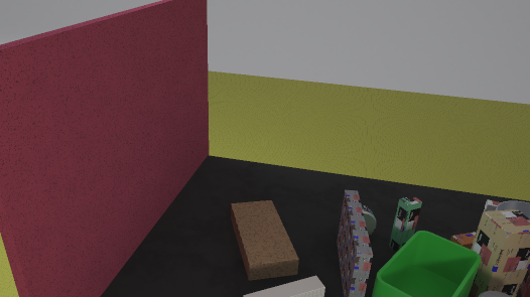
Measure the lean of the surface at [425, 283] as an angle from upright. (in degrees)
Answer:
90
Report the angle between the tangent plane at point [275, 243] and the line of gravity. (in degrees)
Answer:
90
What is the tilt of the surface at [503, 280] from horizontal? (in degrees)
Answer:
90
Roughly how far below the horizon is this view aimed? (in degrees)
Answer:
26
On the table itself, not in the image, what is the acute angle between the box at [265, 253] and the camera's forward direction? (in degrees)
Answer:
15
